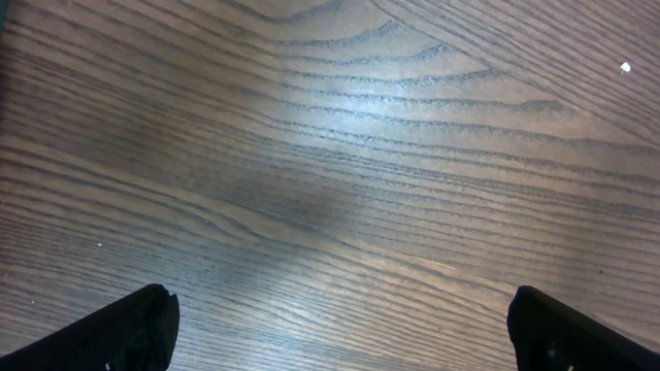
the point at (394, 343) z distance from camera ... 222 mm
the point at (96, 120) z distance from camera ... 163 mm
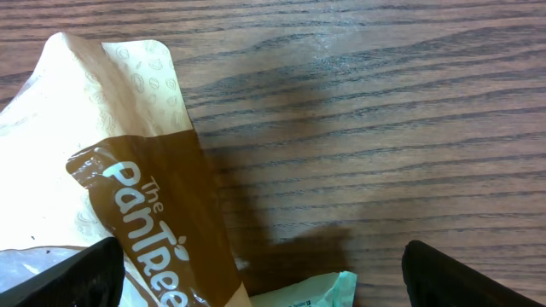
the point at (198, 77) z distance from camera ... 132 mm
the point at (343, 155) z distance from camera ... 135 mm
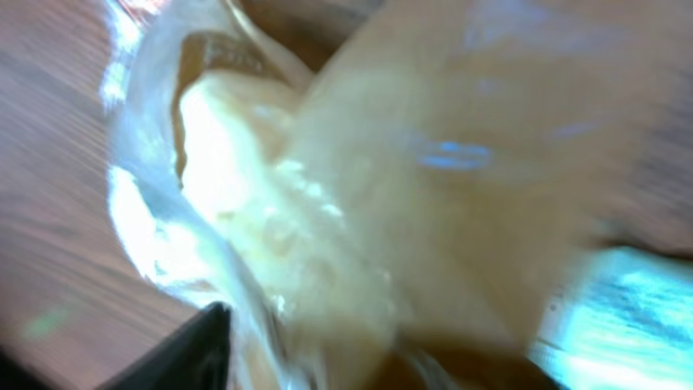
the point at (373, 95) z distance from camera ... 115 mm
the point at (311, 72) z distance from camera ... 122 mm
